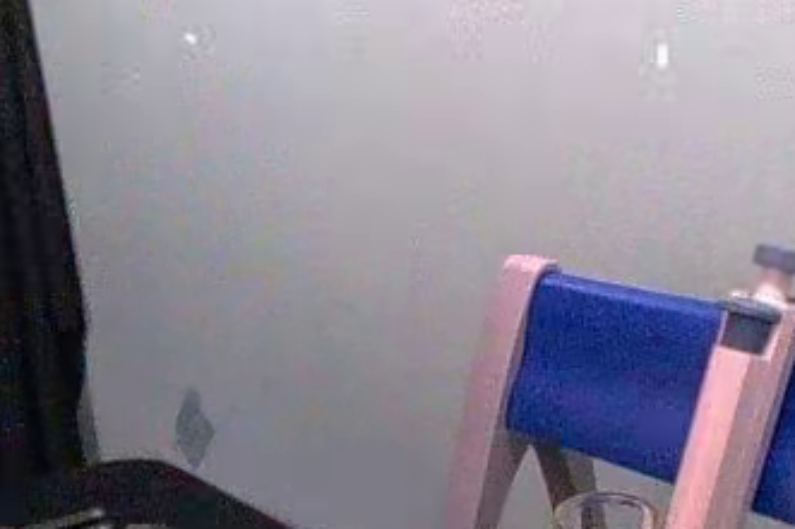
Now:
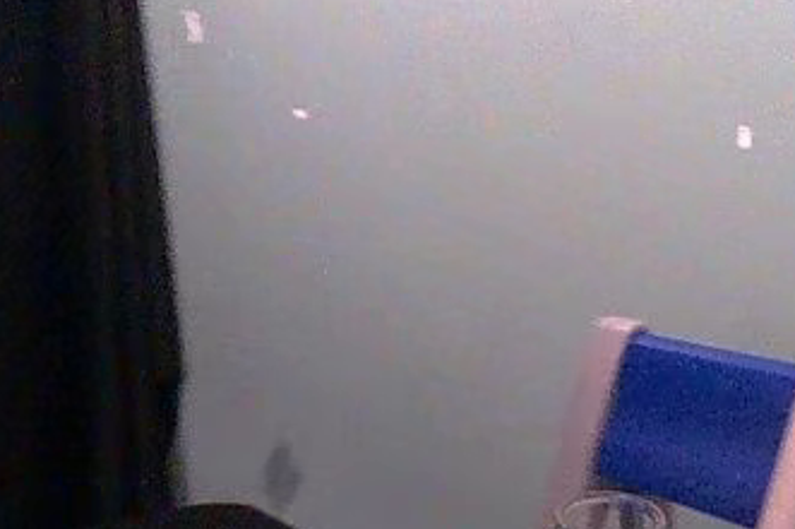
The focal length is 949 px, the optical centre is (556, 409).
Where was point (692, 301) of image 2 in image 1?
[612, 236]
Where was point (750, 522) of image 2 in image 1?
[670, 477]
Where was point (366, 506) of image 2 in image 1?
[282, 459]
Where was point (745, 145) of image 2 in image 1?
[664, 64]
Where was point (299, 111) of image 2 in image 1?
[188, 35]
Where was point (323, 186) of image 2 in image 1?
[219, 118]
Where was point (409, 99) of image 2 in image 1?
[306, 20]
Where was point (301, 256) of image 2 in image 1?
[201, 194]
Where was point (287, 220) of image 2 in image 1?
[183, 155]
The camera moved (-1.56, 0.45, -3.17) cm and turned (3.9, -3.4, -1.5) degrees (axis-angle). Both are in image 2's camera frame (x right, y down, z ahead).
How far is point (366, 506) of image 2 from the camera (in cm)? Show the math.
Match in image 1: (282, 459)
Lens distortion: small
Without the rotation = (282, 459) rotated by (-3.9, 3.4, 1.5) degrees = (339, 516)
Shift in x = 339 - 366 = -27 px
Pixels from centre = 339 - 556 = -217 px
Depth = (focal length * move right - pixels from centre * move ahead) / shift = (949 * (-1.56) - (-217) * (-3.17)) / (-27) = (-1480.44 - 687.89) / (-27) = -2168.33 / (-27) = 80.3 cm
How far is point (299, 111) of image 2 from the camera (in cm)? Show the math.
Match in image 1: (188, 35)
Lens distortion: small
Without the rotation = (188, 35) rotated by (-3.9, 3.4, 1.5) degrees = (268, 106)
Shift in x = 268 - 299 = -31 px
Pixels from centre = 268 - 556 = -288 px
Depth = (focal length * move right - pixels from centre * move ahead) / shift = (949 * (-1.56) - (-288) * (-3.17)) / (-31) = (-1480.44 - 912.96) / (-31) = -2393.4 / (-31) = 77.2 cm
